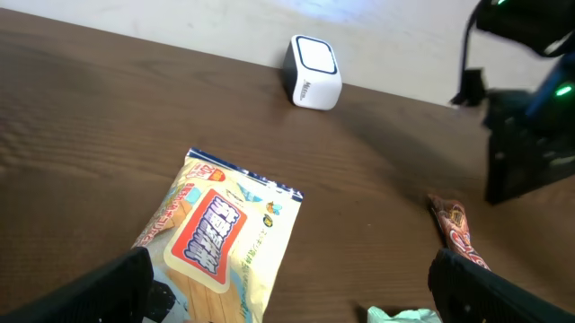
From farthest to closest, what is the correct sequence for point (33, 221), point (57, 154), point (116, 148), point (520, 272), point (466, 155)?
1. point (466, 155)
2. point (520, 272)
3. point (116, 148)
4. point (57, 154)
5. point (33, 221)

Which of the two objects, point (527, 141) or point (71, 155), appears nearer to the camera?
point (527, 141)

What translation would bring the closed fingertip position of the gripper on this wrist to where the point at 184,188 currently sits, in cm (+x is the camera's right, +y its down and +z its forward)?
(-8.6, -1.2, 14.7)

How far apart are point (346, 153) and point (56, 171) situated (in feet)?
1.177

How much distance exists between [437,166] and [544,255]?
19.4 cm

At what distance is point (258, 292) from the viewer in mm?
223

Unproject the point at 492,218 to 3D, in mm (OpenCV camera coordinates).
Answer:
(315, 87, 449)

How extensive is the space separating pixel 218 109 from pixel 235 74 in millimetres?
136

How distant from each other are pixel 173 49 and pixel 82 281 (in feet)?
1.797

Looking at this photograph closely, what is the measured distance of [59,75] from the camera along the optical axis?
0.376 metres

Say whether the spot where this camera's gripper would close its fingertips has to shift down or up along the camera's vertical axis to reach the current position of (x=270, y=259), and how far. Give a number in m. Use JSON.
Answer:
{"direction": "down", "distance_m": 0.051}

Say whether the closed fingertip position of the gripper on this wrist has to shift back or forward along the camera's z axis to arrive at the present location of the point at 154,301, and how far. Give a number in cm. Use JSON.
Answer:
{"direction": "forward", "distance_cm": 6.7}

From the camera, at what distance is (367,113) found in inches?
23.42

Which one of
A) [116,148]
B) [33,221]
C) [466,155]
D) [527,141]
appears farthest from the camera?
[466,155]

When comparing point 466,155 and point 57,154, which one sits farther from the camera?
point 466,155

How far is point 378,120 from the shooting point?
586 mm

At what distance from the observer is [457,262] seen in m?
0.081

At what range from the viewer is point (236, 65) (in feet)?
1.862

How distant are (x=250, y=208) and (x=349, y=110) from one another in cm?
36.8

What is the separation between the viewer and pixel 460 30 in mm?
651

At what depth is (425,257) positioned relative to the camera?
0.339 m

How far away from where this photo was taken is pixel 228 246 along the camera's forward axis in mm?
226

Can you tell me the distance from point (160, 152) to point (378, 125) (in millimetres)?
406

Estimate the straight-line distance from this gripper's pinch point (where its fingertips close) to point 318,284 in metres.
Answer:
0.194

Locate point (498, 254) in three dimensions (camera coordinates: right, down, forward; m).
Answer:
(0.280, 0.123, 0.388)

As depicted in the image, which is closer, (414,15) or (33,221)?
(33,221)

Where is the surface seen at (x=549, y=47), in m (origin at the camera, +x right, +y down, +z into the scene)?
(0.210, -0.094, 0.234)
